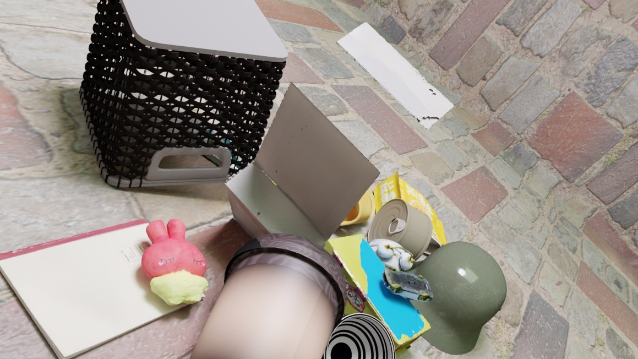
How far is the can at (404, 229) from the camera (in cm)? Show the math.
Endpoints: (374, 216), (431, 239)
True span: about 13.1 cm
Span in pixels = sqrt((431 - 374)^2 + (239 - 216)^2) = 61 px
Focal length: about 510 px
Depth = focal length * true span / span in pixels = 510 * 13.1 / 61 = 109.5 cm
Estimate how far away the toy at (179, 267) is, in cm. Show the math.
Endpoints: (174, 219), (174, 305)
True span: about 11.7 cm
Span in pixels = 305 - 219 = 86 px
Depth = focal length * true span / span in pixels = 510 * 11.7 / 86 = 69.4 cm
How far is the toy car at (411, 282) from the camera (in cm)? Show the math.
Endpoints: (382, 278), (433, 293)
True span: about 9.3 cm
Span in pixels = sqrt((433 - 382)^2 + (293 - 278)^2) = 53 px
Depth = focal length * true span / span in pixels = 510 * 9.3 / 53 = 89.5 cm
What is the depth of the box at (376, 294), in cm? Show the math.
Endpoints: (328, 240), (408, 347)
True span: about 23.7 cm
Span in pixels = sqrt((408 - 328)^2 + (347 - 240)^2) = 134 px
Depth = focal length * true span / span in pixels = 510 * 23.7 / 134 = 90.2 cm
